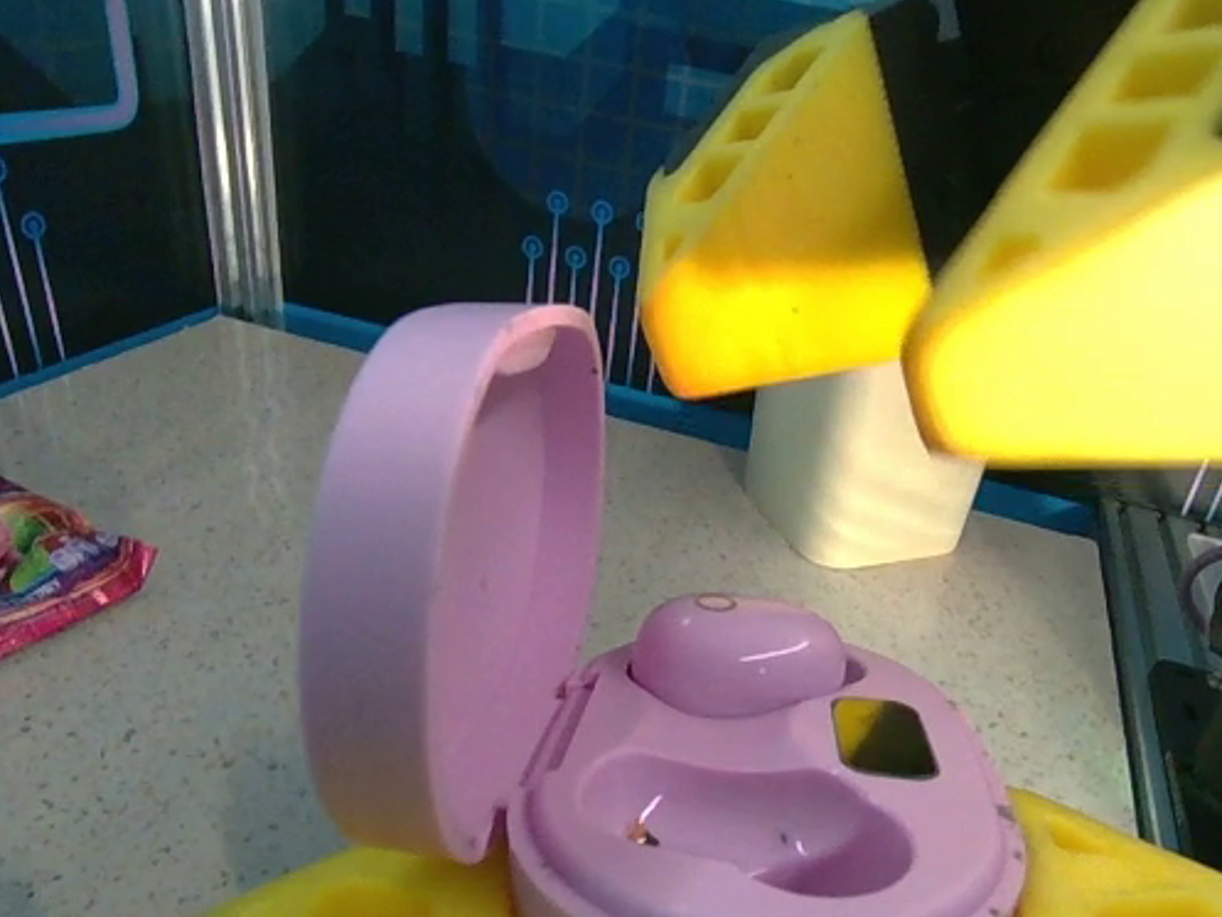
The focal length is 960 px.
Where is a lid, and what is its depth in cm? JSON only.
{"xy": [433, 505], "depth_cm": 5.2}
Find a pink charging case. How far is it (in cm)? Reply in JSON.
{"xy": [765, 846], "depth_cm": 7.4}
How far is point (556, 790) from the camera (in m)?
0.070
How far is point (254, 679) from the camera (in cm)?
42.5
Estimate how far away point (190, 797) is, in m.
0.366
